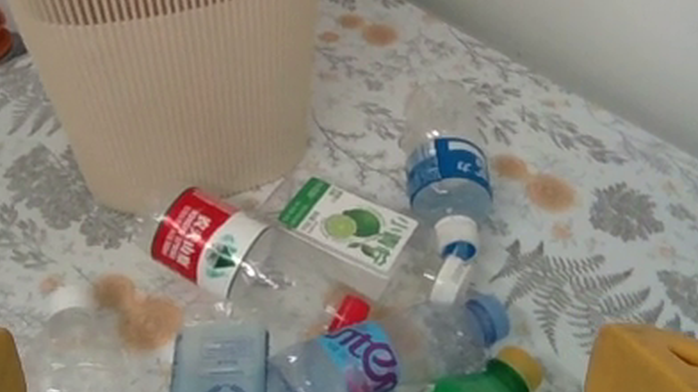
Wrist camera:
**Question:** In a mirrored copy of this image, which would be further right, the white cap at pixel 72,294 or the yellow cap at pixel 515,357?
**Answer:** the white cap

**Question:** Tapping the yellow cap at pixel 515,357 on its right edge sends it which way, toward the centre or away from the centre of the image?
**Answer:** toward the centre

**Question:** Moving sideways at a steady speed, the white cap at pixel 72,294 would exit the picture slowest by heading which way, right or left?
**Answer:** right

